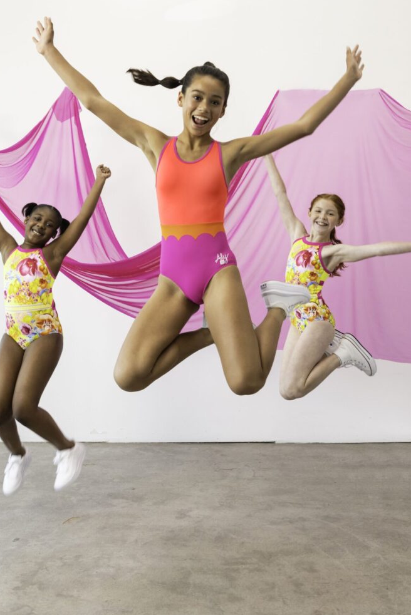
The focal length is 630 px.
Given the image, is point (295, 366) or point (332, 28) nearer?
point (295, 366)

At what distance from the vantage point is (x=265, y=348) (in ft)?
9.35

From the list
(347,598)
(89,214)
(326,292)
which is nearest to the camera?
(347,598)

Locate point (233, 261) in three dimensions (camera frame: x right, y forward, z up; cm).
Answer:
(13, 294, 21)

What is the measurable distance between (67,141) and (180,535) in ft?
9.95

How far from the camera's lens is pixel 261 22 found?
189 inches

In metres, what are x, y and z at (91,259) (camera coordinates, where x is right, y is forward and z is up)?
(-0.85, 4.73, 0.36)

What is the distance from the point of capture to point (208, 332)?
2.97 m

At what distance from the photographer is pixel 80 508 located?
3.57m

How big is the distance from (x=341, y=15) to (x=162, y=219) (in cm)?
284

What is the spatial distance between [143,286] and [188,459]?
4.30 feet

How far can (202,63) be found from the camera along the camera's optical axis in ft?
15.7

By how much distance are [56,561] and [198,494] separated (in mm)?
1120

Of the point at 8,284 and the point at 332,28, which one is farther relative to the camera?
the point at 332,28

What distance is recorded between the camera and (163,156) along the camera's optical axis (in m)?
2.92

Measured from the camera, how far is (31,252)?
338 cm

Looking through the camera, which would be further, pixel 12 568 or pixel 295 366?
pixel 295 366

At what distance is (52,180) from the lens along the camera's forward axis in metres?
4.79

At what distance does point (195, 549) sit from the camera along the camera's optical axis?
2995mm

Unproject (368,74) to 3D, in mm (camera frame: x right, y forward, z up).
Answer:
(1237, 4828, 1764)

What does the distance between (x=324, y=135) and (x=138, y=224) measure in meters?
1.57

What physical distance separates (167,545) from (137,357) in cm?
96

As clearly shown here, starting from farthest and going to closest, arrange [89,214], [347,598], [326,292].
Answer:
1. [326,292]
2. [89,214]
3. [347,598]
